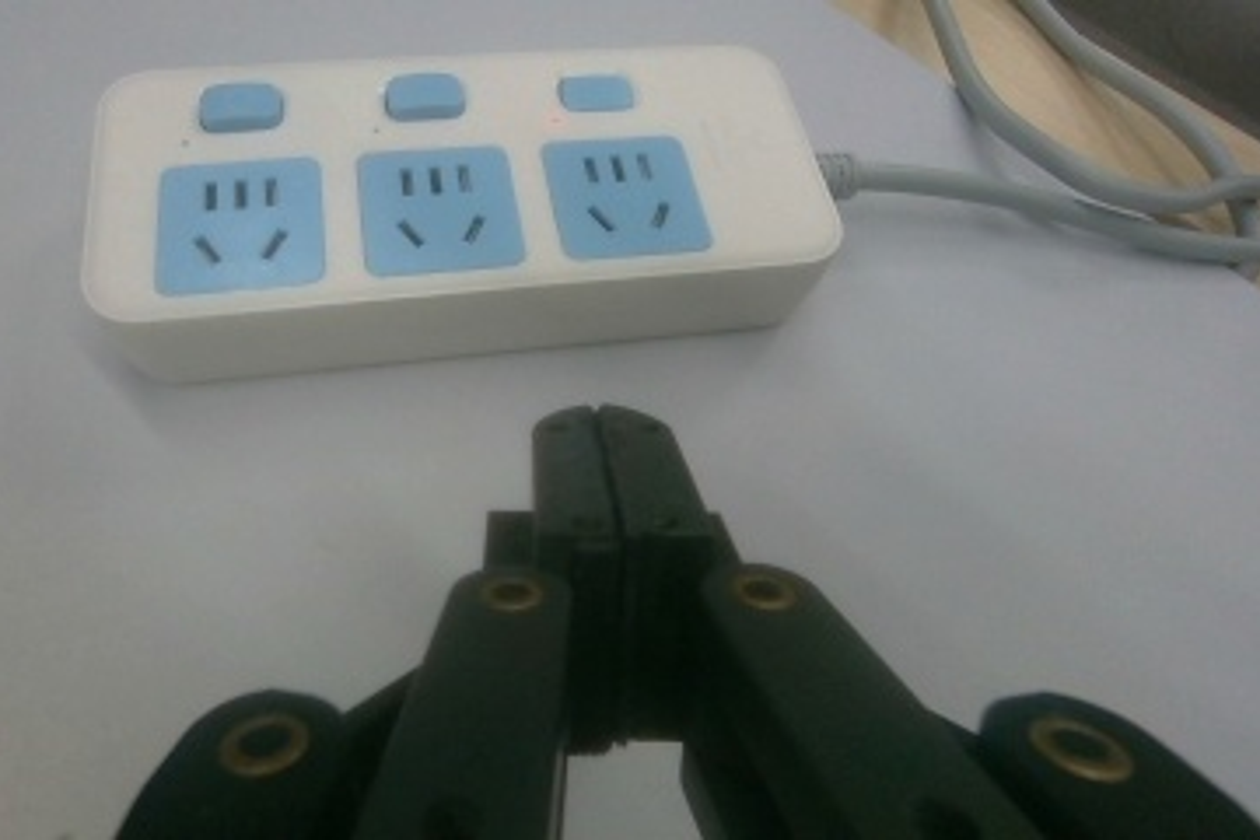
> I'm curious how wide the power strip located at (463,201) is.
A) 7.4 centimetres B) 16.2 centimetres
A)
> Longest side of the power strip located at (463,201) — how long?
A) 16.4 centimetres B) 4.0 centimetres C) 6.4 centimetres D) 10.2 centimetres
A)
